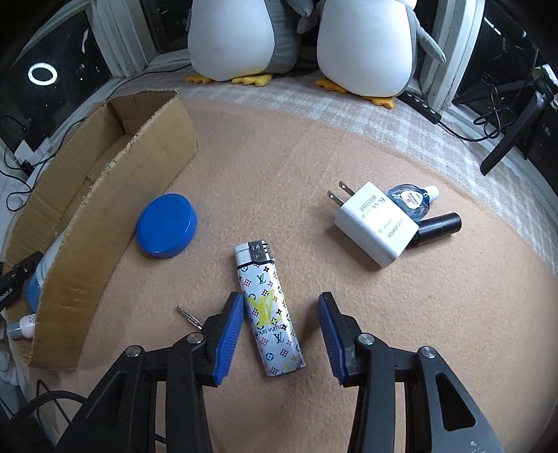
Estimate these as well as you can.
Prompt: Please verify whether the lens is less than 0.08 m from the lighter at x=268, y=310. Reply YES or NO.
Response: NO

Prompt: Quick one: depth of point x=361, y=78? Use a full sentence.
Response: Point x=361, y=78 sits 0.181 m from the camera.

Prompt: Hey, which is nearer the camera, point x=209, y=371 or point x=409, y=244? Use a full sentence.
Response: In this photo, of point x=209, y=371 and point x=409, y=244, the one closer to the camera is point x=209, y=371.

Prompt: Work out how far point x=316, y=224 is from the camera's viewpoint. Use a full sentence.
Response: In camera coordinates, point x=316, y=224 has a depth of 0.147 m.

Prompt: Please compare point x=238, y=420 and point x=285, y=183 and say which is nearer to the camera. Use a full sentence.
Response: Measured from the camera, the closer of point x=238, y=420 and point x=285, y=183 is point x=238, y=420.

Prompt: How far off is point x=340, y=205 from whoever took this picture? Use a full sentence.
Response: Point x=340, y=205 is at a depth of 0.143 m.

